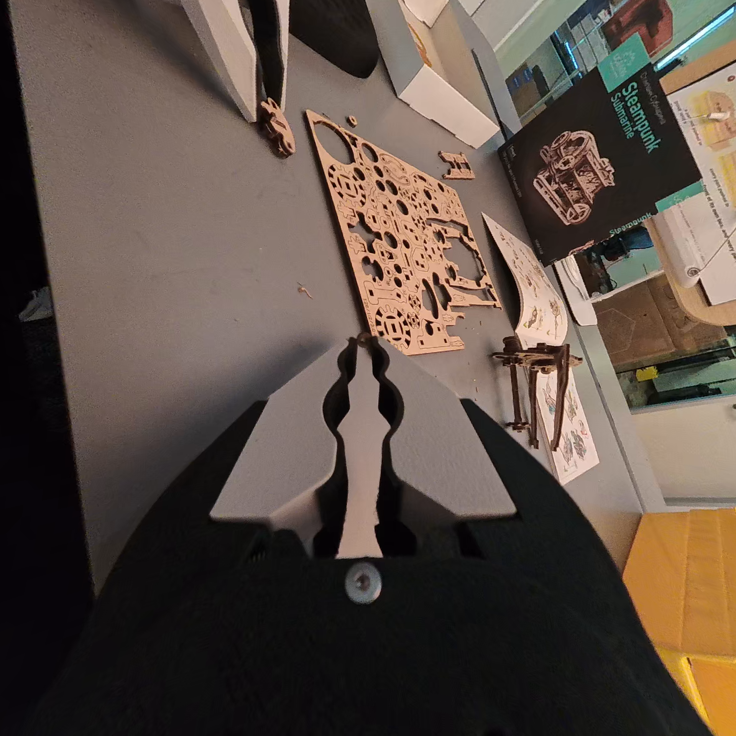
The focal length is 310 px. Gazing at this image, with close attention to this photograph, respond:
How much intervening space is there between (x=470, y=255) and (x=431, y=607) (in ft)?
1.015

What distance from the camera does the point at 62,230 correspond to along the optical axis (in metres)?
0.099

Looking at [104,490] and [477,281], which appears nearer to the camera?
[104,490]

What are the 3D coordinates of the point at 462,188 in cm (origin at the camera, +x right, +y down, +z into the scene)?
(10.5, -19.9, 34.1)

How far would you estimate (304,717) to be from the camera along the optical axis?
0.125ft

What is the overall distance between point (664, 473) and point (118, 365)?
4.558 m

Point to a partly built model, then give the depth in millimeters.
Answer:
[533, 378], 284 millimeters

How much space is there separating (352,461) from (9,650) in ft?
0.358

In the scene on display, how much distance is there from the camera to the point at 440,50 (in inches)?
16.10

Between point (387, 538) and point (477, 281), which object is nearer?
point (387, 538)

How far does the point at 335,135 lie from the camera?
0.695ft

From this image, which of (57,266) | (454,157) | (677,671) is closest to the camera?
(57,266)

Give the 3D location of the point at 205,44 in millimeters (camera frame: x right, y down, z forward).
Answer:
(-71, -141, 134)

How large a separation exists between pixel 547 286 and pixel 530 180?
18.0 centimetres

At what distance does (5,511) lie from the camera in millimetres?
78

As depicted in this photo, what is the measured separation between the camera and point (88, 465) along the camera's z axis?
0.088 metres

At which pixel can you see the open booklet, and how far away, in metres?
(533, 310), 0.335 metres

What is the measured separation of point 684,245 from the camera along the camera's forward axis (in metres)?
0.390

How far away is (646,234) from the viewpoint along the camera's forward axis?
4463 mm
